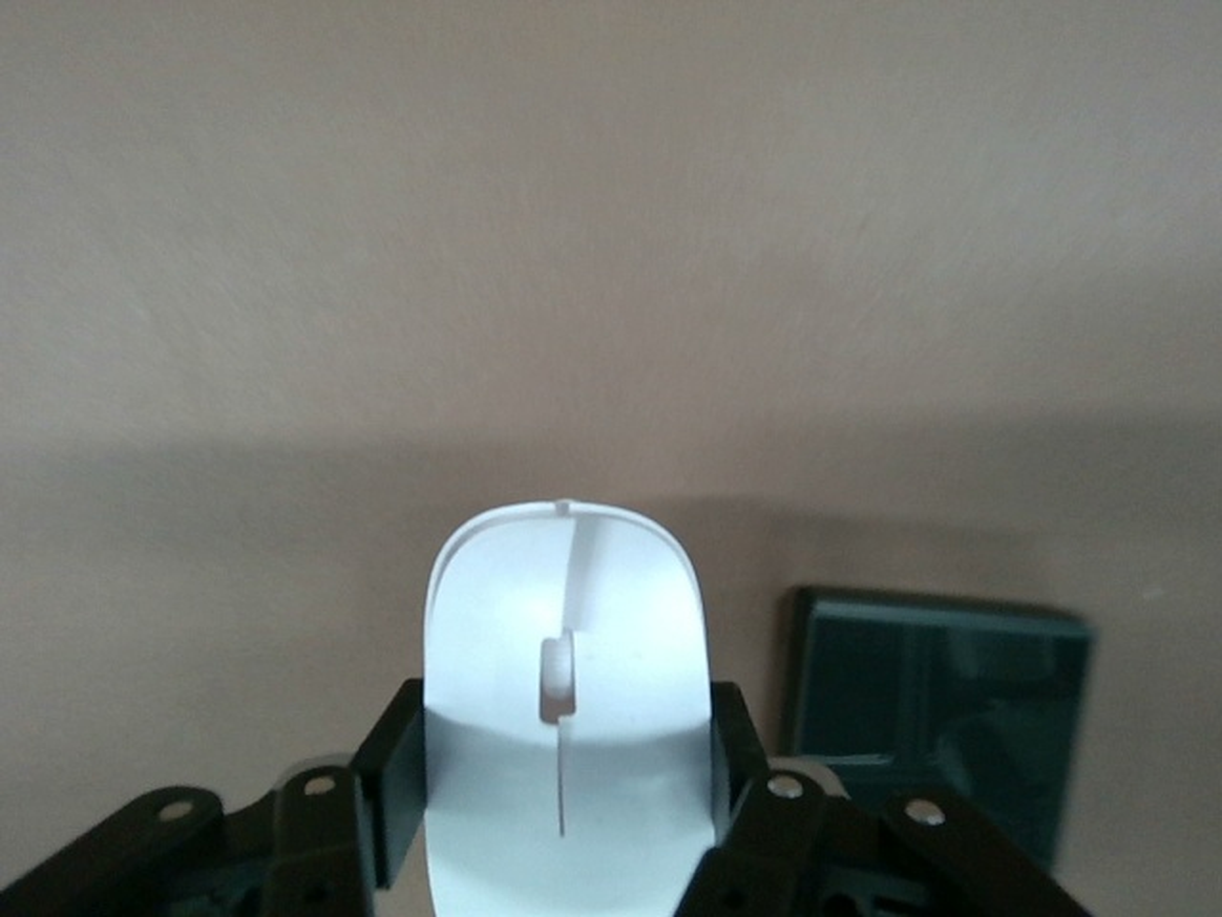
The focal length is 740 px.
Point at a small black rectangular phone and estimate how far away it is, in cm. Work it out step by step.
Position in the image: (936, 696)
Edges: (786, 694), (1076, 744)
Size in pixels = sqrt((1076 - 786)**2 + (744 - 694)**2) = 294 px
True size ~ 7.2 cm
Depth = focal length * true size / size in pixels = 740 * 7.2 / 294 = 18.1 cm
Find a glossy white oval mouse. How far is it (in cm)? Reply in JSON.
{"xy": [566, 719], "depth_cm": 13.5}
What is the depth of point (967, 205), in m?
0.18
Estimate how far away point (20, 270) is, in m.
0.19
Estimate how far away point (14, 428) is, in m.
0.20
